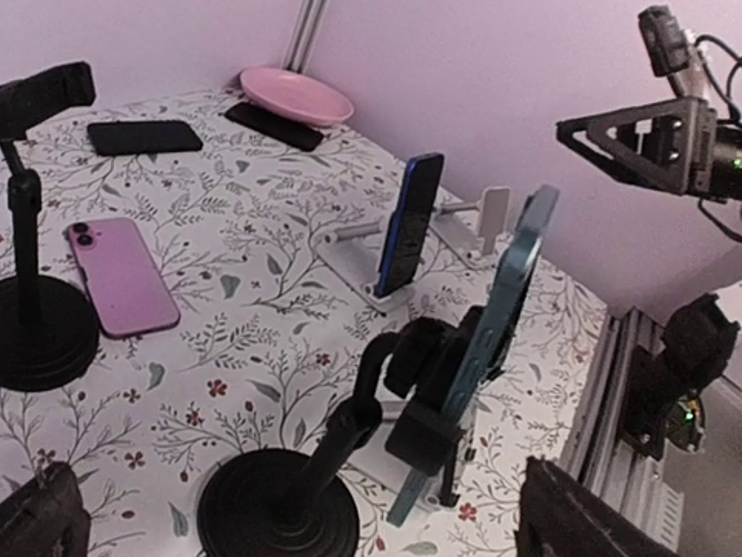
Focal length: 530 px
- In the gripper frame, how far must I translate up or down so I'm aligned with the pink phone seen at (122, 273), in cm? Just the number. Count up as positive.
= -14.2
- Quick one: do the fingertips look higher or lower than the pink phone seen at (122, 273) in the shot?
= lower
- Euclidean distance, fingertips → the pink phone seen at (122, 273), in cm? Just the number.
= 39.5
